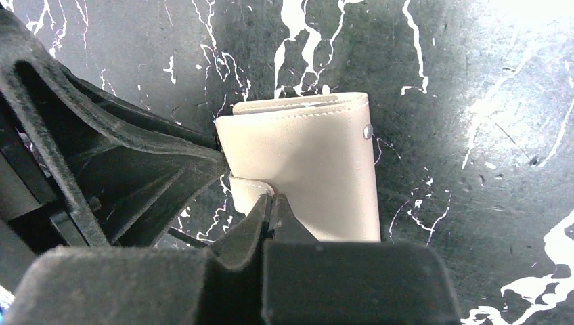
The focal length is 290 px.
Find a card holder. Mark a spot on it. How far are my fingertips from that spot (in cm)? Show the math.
Where the fingertips would meet: at (272, 200), depth ≈ 14.9 cm
Card holder: at (298, 142), depth ≈ 13.6 cm
Forward = object depth − fingertip depth = 13.6 − 14.9 = -1.3 cm
Right of the fingertips ≈ 1.3 cm
Down from the fingertips ≈ -2.8 cm
Total distance = √(forward² + right² + down²) = √((-1.3)² + 1.3² + (-2.8)²) = 3.3 cm
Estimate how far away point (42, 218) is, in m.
0.09
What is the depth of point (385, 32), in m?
0.12
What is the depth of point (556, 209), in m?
0.12
